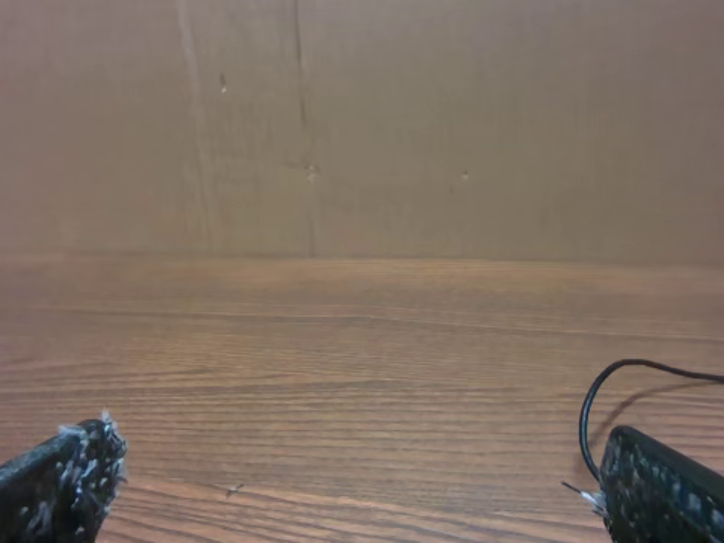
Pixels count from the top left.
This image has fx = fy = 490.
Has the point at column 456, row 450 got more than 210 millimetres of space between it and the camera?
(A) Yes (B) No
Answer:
(A) Yes
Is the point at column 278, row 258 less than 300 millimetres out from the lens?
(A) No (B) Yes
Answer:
(A) No
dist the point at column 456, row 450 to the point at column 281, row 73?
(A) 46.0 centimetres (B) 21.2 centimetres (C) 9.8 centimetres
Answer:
(A) 46.0 centimetres
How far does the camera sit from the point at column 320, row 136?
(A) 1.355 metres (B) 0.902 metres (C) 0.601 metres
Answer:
(C) 0.601 metres
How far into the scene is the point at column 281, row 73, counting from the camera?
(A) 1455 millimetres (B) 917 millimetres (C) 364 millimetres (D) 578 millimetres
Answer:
(D) 578 millimetres
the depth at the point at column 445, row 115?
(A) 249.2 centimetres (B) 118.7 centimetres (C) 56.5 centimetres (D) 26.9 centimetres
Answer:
(C) 56.5 centimetres
